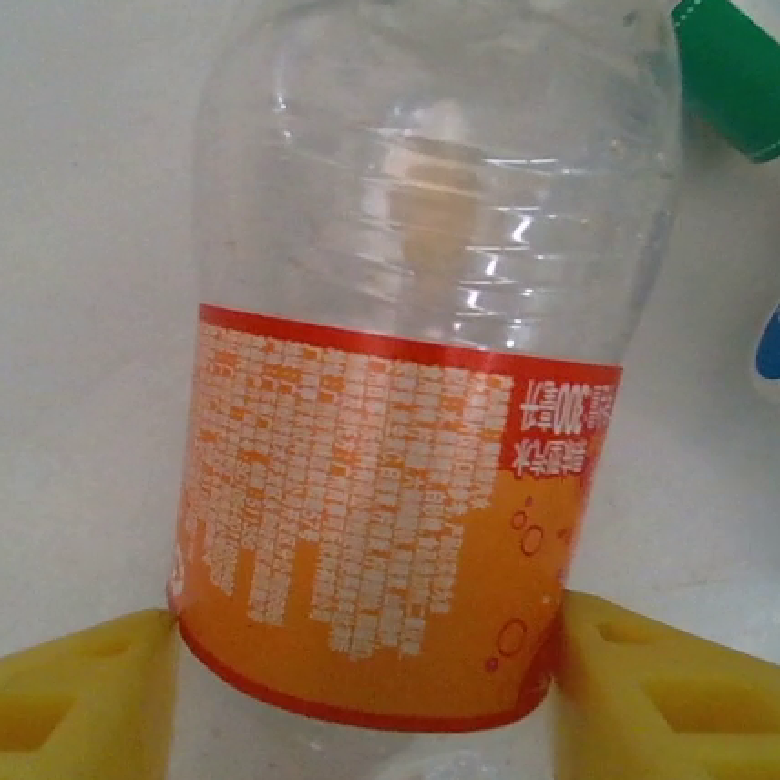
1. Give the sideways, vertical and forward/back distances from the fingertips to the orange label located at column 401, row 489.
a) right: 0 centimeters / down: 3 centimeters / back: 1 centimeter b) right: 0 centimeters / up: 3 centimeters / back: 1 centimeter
b
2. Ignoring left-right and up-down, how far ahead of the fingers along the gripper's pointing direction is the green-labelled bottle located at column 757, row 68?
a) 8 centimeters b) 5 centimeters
b
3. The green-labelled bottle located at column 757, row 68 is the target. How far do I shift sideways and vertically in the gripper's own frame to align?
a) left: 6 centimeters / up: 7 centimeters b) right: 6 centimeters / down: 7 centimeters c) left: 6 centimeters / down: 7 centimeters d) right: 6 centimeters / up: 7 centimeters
d
